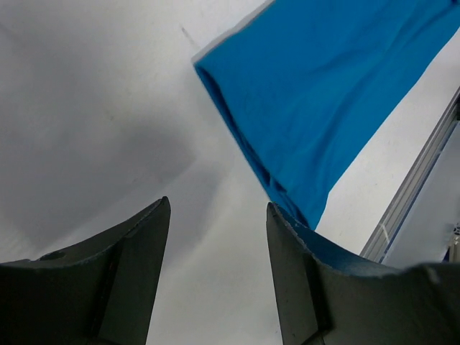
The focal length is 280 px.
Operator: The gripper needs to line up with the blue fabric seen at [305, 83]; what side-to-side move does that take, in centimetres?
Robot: right 6.3 centimetres
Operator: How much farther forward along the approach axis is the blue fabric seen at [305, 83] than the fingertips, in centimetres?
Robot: 11.0 centimetres
